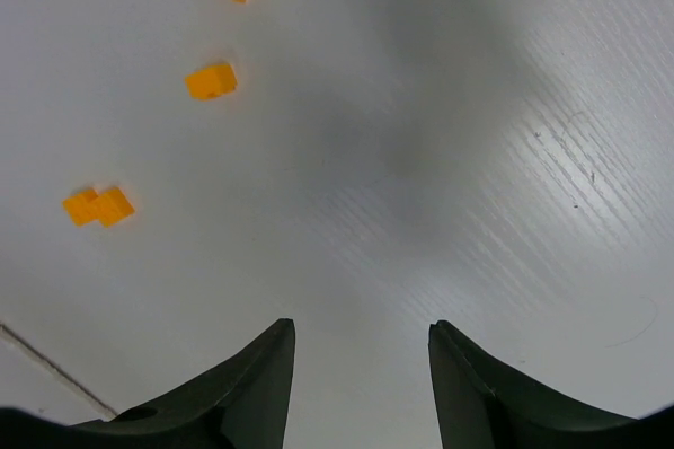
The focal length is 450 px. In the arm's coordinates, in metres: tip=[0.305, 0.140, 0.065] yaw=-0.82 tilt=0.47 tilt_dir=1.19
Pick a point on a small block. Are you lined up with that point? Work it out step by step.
Small block: at (214, 81)
Going straight down, the gripper lands at: (395, 240)
Offset right in the image ≈ -0.079 m
Offset up in the image ≈ 0.074 m
Image right, in the arm's axes = (cos(yaw), sin(yaw)) = (cos(-0.82), sin(-0.82)) = (0.682, -0.731)
Image up, in the arm's axes = (-sin(yaw), cos(yaw)) = (0.731, 0.682)
Move = offset right * image right + offset up * image up = -0.079 * (0.682, -0.731) + 0.074 * (0.731, 0.682) = (0.000, 0.108) m
Target = tip + move = (0.305, 0.140) + (0.000, 0.108) = (0.305, 0.248) m
Length of the move = sqrt(0.000^2 + 0.108^2) = 0.108 m
Lined up (within 0.02 m)? 0.108 >= 0.02, so no
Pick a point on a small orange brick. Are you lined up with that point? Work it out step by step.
Small orange brick: at (114, 208)
Going straight down, the gripper lands at: (395, 240)
Offset right in the image ≈ -0.152 m
Offset up in the image ≈ 0.010 m
Image right, in the arm's axes = (cos(yaw), sin(yaw)) = (cos(-0.82), sin(-0.82)) = (0.682, -0.731)
Image up, in the arm's axes = (-sin(yaw), cos(yaw)) = (0.731, 0.682)
Move = offset right * image right + offset up * image up = -0.152 * (0.682, -0.731) + 0.010 * (0.731, 0.682) = (-0.096, 0.118) m
Target = tip + move = (0.305, 0.140) + (-0.096, 0.118) = (0.209, 0.258) m
Length of the move = sqrt((-0.096)^2 + 0.118^2) = 0.152 m
Lined up (within 0.02 m)? 0.152 >= 0.02, so no
